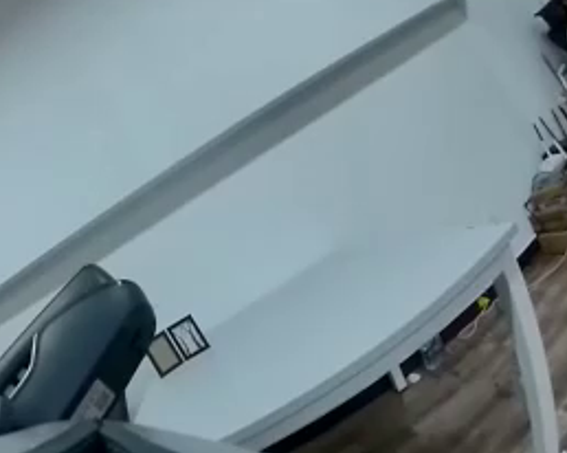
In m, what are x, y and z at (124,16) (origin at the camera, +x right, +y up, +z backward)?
(-0.646, 1.029, -1.343)

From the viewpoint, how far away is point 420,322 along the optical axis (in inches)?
24.86

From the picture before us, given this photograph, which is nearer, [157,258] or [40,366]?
[40,366]

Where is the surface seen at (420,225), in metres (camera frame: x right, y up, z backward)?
(0.639, 0.012, -1.671)

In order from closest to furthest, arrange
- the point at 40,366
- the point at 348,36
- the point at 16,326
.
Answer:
1. the point at 40,366
2. the point at 16,326
3. the point at 348,36

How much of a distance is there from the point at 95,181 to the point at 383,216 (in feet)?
4.202

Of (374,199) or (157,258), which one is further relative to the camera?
(374,199)

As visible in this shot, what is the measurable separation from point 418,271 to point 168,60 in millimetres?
1262

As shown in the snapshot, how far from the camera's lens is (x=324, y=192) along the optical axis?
1588 millimetres

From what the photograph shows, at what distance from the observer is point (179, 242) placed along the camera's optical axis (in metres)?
1.424

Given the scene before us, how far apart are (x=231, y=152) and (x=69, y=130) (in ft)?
2.420

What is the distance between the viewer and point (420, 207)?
5.514ft

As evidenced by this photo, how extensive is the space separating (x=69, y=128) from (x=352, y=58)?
1.365 metres

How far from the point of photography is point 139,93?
1317mm

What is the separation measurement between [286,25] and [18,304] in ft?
5.994

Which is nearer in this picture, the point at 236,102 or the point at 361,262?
the point at 361,262

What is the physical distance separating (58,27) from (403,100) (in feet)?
5.596

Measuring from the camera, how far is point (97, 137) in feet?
4.103

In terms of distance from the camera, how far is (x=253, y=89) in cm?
143.3

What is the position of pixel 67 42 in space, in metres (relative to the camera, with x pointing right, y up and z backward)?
(-0.921, 0.928, -1.262)

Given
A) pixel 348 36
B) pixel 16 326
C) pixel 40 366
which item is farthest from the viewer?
pixel 348 36

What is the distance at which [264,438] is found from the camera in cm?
56.9

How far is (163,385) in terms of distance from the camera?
961mm
